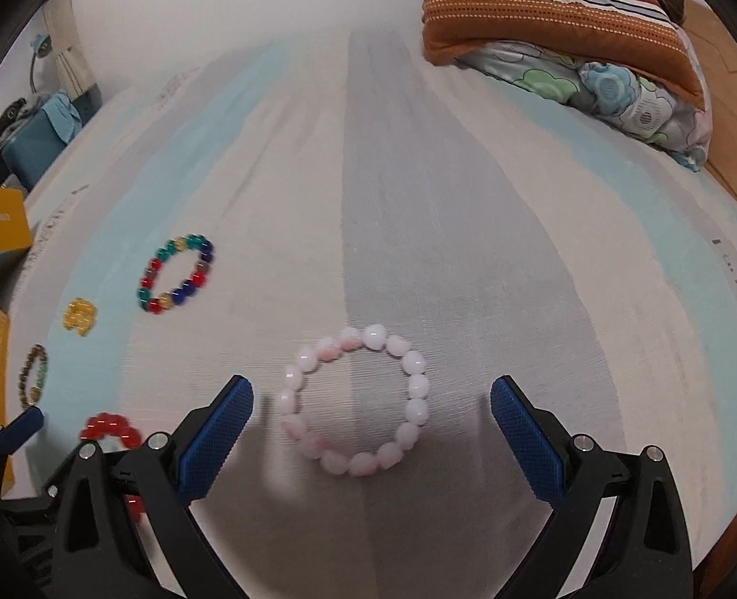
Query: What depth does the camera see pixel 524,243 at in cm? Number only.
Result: 18
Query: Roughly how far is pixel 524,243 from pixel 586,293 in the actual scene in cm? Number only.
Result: 6
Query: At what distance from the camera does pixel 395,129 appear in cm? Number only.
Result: 29
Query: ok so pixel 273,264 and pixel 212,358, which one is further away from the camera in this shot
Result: pixel 273,264
